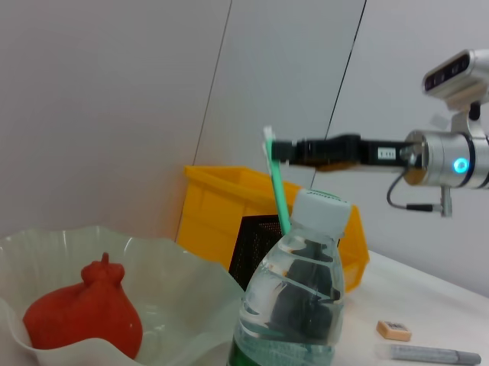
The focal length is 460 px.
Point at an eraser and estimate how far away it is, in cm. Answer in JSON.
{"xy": [393, 329], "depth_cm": 52.7}
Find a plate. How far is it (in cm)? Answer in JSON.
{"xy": [184, 267], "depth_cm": 47.2}
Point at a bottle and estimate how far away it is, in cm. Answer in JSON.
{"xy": [293, 298], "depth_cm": 25.4}
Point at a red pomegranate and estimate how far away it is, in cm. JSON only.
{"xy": [84, 313], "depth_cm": 31.5}
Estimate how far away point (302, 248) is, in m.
0.261
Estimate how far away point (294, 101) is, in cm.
80.0
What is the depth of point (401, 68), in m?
0.878
